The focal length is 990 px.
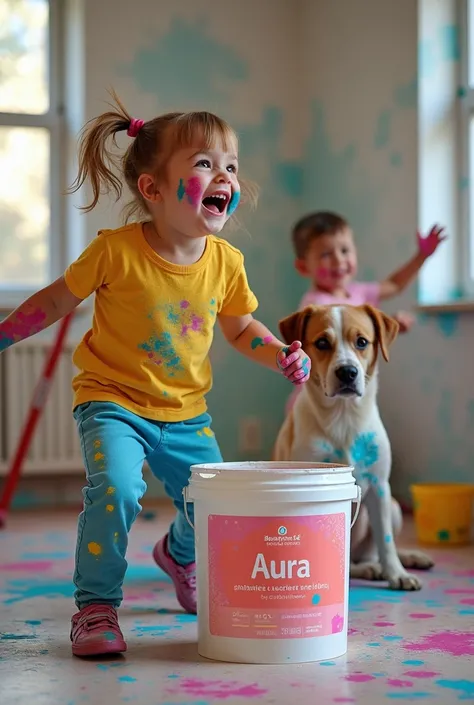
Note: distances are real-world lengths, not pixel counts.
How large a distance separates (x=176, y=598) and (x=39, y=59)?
2.62 metres

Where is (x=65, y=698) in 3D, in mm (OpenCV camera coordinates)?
(-248, 500, 1438)

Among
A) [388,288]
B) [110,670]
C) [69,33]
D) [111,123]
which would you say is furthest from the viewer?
[69,33]

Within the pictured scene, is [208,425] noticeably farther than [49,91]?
No

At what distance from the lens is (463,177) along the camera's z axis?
3.57 meters

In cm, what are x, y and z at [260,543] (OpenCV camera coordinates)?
(4, 30, 158)

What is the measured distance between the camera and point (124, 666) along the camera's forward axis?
162cm

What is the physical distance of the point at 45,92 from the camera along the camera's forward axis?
404cm

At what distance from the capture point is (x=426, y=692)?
146 cm

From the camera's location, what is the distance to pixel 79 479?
12.9 feet

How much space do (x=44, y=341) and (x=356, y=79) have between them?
1591mm

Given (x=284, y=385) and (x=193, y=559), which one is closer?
(x=193, y=559)

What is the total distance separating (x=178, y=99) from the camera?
4.03 meters

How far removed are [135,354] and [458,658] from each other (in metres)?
0.78

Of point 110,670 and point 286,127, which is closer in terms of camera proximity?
point 110,670

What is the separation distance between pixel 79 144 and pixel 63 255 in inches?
77.8

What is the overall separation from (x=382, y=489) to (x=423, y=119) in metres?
1.73

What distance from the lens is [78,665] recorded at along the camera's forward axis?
1.63 meters

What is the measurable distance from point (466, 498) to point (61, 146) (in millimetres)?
2158

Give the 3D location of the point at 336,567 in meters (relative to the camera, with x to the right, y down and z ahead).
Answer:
(0.16, 0.35, 1.63)

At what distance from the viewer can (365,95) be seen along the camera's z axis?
12.7ft

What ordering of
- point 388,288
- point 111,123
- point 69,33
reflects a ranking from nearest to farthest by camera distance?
point 111,123 → point 388,288 → point 69,33

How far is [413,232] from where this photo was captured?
142 inches
